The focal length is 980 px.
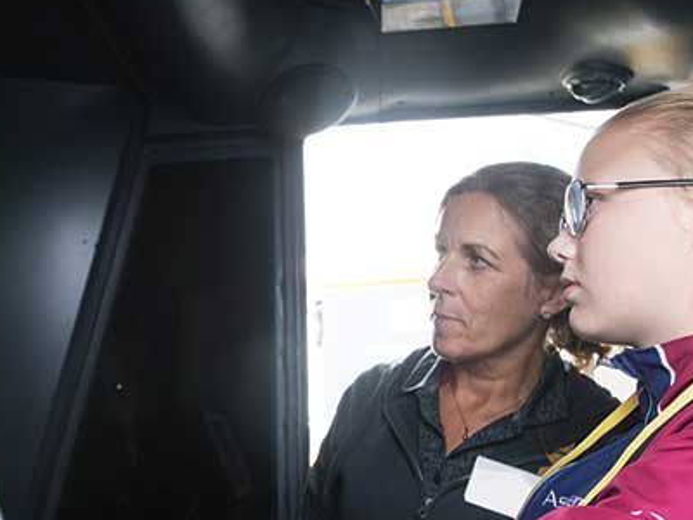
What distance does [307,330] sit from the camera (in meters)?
2.64

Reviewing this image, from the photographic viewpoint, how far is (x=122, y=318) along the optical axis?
102 inches

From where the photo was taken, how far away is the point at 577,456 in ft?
3.99

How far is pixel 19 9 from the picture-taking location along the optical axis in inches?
87.7

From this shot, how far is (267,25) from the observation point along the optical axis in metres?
2.35

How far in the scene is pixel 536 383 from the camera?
186 cm

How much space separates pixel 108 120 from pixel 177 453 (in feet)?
3.05

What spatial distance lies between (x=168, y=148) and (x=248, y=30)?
0.49 meters

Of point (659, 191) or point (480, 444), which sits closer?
point (659, 191)

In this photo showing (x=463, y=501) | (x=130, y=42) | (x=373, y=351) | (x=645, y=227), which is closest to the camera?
(x=645, y=227)

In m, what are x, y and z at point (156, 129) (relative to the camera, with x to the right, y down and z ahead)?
(-0.53, -0.36, 2.67)

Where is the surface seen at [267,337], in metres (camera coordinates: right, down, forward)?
(-0.22, 0.21, 2.60)

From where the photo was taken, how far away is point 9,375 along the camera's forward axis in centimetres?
246

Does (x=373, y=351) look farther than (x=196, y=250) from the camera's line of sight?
Yes

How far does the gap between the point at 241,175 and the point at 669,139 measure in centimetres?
167

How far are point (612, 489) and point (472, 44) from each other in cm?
171

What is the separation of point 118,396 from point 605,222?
1.71 meters

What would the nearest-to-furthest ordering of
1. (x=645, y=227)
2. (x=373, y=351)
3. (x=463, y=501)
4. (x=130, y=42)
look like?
(x=645, y=227) → (x=463, y=501) → (x=130, y=42) → (x=373, y=351)

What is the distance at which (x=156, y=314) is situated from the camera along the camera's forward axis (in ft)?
8.54

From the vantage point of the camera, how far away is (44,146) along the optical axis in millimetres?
2580

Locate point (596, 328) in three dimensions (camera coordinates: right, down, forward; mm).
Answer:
(271, 78, 1135)

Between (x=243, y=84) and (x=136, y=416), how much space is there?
91cm

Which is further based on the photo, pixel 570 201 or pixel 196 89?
pixel 196 89
